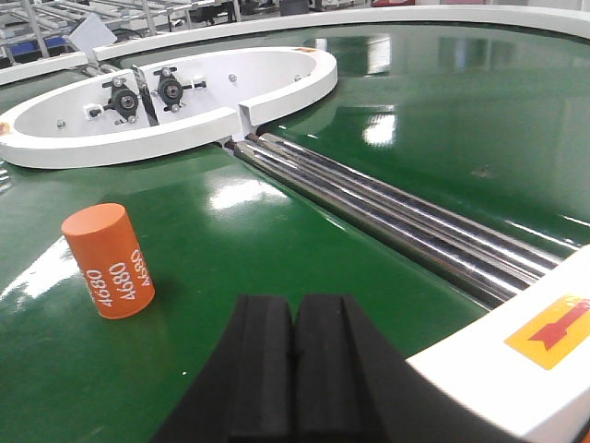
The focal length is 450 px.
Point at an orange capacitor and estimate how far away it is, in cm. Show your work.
Location: (99, 233)
Edges: (88, 207), (136, 312)
Span in pixels = sqrt((136 - 88)^2 + (312 - 207)^2) = 115 px
Real span ≈ 8.7 cm
Distance = focal length * real span / span in pixels = 450 * 8.7 / 115 = 34.0 cm
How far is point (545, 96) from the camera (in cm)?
64.3
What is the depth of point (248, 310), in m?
0.106
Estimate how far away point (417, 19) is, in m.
1.316
